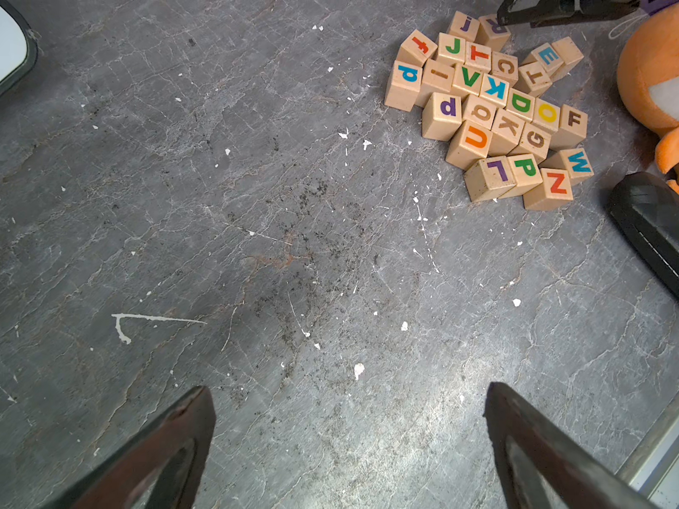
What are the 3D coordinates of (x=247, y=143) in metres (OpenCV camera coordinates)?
(-0.086, -0.099, 0.269)

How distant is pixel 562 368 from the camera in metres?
0.256

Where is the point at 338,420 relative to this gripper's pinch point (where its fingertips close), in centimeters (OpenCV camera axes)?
(-0.3, 7.5, 13.1)

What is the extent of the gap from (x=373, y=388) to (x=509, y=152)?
248 mm

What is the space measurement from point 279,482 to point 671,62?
508 mm

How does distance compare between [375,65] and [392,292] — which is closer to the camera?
[392,292]

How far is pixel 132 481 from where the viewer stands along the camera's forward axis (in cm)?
6.9

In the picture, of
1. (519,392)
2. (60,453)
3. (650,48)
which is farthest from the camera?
(650,48)

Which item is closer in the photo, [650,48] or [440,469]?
[440,469]

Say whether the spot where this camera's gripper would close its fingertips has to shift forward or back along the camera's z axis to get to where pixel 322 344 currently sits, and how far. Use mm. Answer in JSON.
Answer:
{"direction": "forward", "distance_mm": 141}

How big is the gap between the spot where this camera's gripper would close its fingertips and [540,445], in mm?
53

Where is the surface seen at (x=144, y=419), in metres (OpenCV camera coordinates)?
(-0.140, 0.111, 0.215)

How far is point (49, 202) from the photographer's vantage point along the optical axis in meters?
0.239

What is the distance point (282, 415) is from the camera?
0.225 meters

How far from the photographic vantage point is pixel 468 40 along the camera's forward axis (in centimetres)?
29.5

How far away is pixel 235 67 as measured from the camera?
11.22 inches

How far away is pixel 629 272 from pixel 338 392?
1.042 feet

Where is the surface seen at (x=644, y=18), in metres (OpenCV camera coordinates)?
(0.437, -0.316, 0.378)

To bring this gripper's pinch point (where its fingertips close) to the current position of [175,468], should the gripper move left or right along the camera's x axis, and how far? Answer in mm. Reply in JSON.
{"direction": "left", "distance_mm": 51}

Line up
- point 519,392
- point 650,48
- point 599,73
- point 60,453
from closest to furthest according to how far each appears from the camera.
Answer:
point 60,453 < point 519,392 < point 650,48 < point 599,73

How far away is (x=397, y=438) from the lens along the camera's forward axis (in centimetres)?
23.0

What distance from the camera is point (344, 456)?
0.223 m

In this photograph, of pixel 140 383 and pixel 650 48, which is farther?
pixel 650 48

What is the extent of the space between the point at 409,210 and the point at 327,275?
99mm

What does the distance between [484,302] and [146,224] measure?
0.999 feet

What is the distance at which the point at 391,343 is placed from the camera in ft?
0.803

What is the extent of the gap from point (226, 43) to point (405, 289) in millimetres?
294
